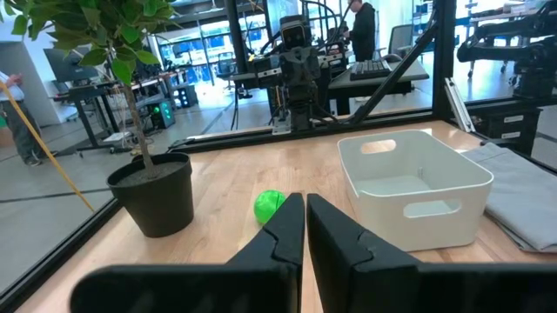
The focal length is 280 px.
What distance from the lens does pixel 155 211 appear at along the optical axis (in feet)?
1.295

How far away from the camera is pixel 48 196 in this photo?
2851mm

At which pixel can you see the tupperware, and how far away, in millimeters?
[413,184], 442 millimeters

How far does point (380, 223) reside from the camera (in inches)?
11.93

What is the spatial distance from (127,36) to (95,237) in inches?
12.51

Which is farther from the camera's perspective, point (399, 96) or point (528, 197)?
point (399, 96)

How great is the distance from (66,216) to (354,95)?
8.501ft

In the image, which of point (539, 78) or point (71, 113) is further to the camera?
point (71, 113)

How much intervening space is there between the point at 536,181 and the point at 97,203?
9.430ft

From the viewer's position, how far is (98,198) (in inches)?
99.59

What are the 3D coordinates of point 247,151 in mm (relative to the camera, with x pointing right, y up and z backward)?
(-85, 19, -720)

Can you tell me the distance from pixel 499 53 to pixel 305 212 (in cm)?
89.3

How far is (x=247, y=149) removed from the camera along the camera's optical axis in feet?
2.410

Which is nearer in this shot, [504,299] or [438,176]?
[504,299]

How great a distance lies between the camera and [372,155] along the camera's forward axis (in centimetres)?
47.1

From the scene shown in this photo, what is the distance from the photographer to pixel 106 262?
1.261 feet

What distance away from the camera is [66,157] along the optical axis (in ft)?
13.142

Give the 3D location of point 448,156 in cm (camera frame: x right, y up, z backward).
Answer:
(21.7, 0.4, -36.1)
